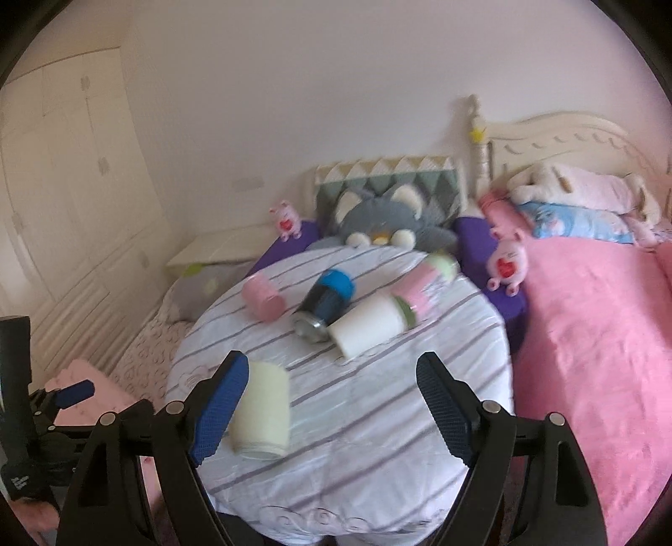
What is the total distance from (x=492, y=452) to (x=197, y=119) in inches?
74.70

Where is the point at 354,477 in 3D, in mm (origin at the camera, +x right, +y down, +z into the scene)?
(24, 197, 215)

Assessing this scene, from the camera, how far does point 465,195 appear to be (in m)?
0.986

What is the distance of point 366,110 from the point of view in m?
1.038

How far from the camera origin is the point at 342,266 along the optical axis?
0.553m

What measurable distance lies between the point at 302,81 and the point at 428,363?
1.425m

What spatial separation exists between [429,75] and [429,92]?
0.090 m

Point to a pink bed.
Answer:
[588,336]

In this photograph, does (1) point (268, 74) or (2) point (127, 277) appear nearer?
(1) point (268, 74)

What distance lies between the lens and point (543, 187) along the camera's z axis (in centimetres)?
75.3

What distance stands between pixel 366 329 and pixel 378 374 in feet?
0.202

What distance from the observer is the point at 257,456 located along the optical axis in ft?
0.797

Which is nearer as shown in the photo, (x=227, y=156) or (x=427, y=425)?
(x=427, y=425)

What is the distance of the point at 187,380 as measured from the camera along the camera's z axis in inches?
14.51

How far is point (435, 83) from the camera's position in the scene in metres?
0.848

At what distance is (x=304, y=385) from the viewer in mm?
332

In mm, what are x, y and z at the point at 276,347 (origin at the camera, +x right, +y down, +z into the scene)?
(-88, 96, 400)
